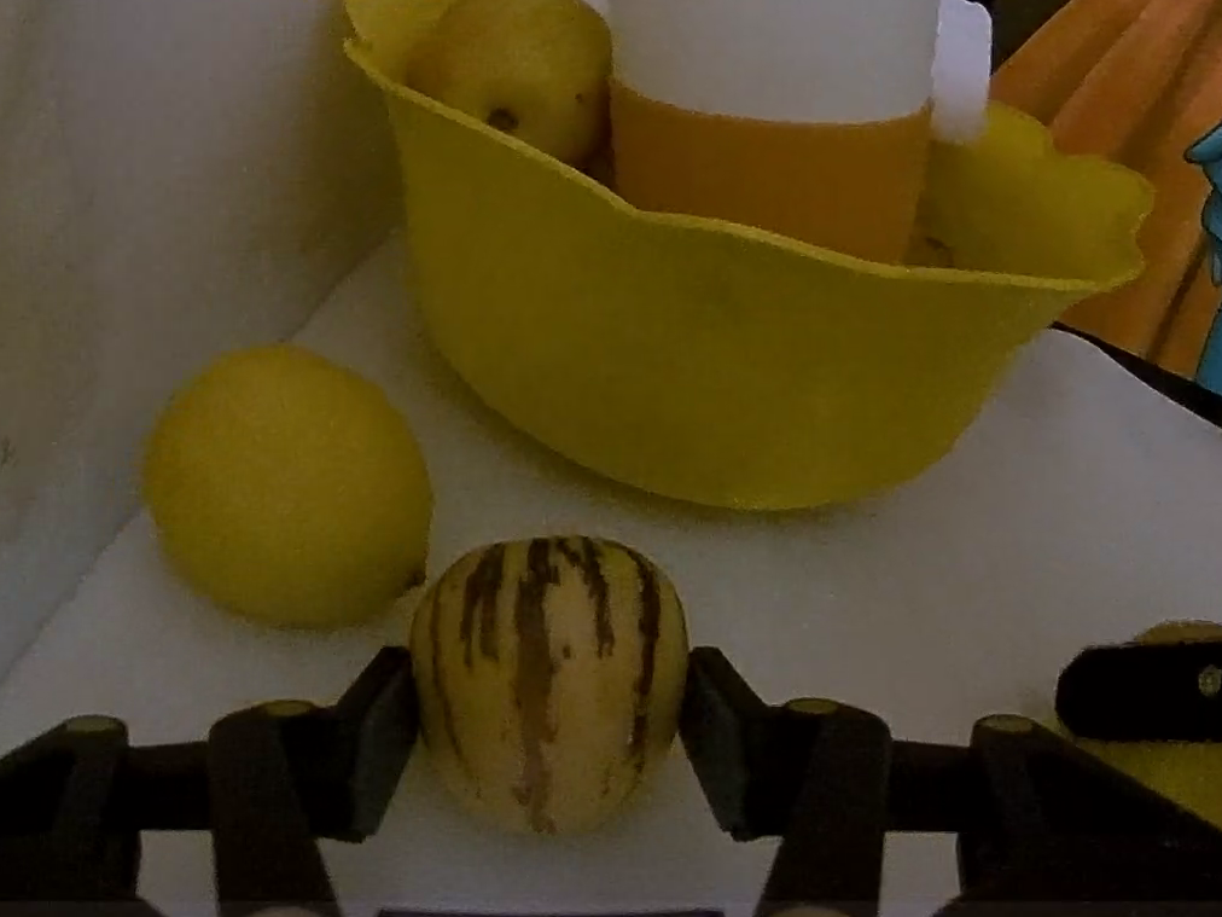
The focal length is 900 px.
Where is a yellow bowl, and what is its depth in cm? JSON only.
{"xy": [723, 365], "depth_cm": 17.2}
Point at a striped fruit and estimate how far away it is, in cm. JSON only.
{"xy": [550, 649], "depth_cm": 13.0}
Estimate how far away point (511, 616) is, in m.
0.132
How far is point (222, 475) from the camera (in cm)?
15.8
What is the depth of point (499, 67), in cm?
20.1
